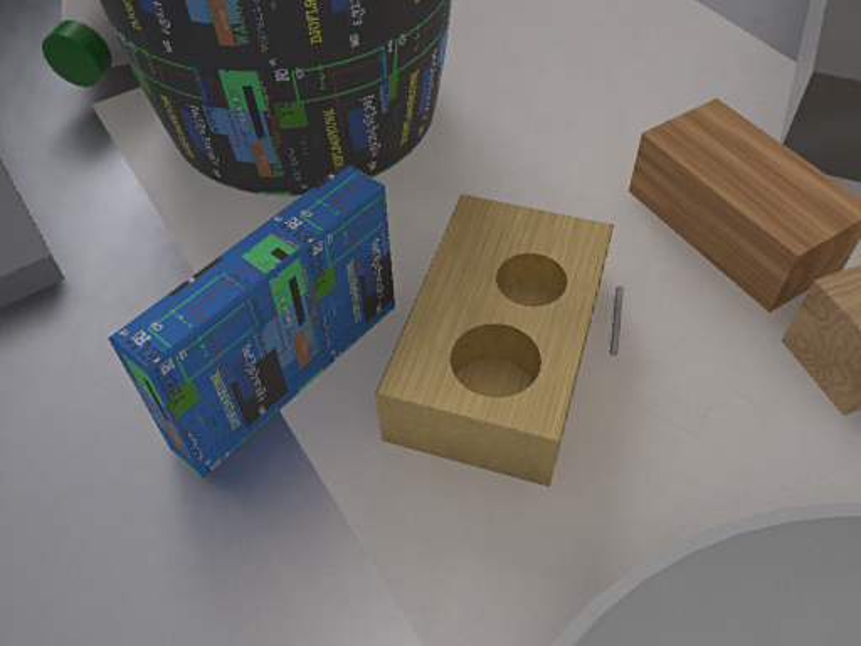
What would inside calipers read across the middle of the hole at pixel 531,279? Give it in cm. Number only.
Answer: 2.7
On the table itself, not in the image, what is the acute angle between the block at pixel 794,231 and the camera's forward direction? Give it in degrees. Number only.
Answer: 31
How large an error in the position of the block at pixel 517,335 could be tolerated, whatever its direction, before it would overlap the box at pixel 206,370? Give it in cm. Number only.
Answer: 1.6
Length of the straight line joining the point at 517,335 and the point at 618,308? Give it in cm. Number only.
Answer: 6.1
